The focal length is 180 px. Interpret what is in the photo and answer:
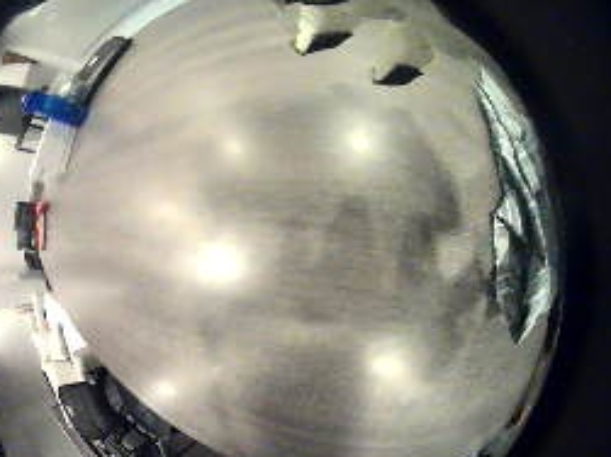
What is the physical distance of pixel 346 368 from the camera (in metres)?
0.120

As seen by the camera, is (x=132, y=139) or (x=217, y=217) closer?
(x=217, y=217)

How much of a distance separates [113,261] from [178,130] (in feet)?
0.648

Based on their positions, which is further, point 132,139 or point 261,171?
point 132,139

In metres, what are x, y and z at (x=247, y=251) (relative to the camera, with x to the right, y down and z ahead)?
(-0.046, 0.018, 0.139)

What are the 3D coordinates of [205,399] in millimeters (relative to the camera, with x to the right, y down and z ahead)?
(-90, 181, 117)

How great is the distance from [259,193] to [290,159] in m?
0.038

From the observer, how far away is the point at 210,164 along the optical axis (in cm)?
15.4

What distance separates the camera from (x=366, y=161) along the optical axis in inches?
5.63

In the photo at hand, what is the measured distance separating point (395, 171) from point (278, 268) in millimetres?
117

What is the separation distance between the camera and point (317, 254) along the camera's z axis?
13.5 centimetres

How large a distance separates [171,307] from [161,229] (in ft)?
0.277

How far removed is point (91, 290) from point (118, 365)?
0.142m

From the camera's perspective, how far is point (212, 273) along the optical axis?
138mm

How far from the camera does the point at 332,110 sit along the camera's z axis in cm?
15.2

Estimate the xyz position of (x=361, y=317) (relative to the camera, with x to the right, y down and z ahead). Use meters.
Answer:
(0.044, 0.062, 0.126)

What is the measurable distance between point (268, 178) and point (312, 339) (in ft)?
0.428

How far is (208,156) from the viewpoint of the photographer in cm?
15.6

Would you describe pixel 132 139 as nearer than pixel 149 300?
No

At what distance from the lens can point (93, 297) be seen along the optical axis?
14.6cm

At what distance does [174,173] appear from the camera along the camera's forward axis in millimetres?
157
